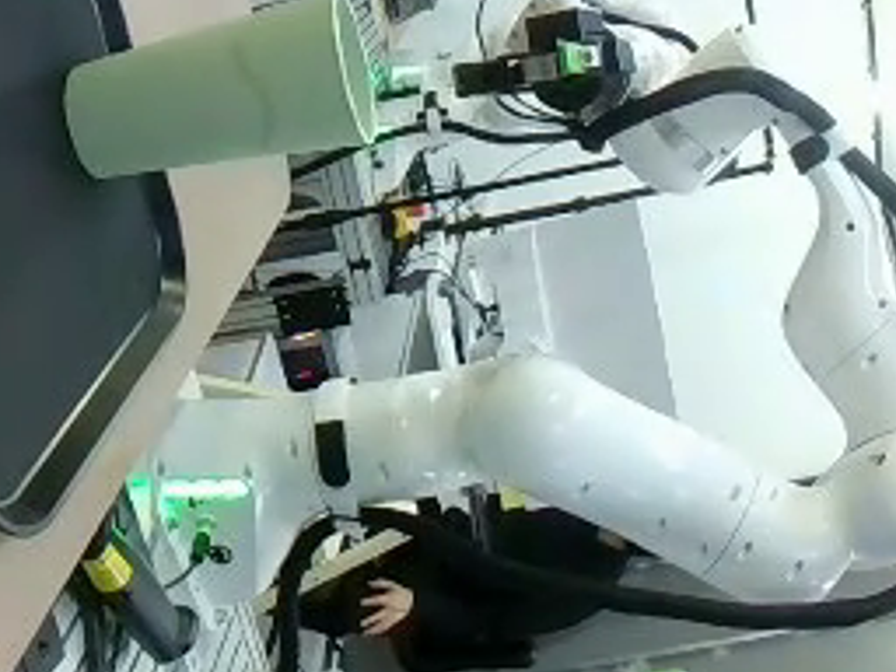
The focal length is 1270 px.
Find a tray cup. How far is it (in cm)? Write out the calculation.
Pixel: (225, 85)
Edges: (210, 26), (240, 159)
Size in the image = sqrt((240 - 210)^2 + (159 - 26)^2) = 136 px
True size: about 7.2 cm
Depth = focal length * true size / size in the image = 1270 * 7.2 / 136 = 67.2 cm
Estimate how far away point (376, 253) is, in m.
2.875
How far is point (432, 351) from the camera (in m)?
2.788
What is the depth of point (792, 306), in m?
1.095
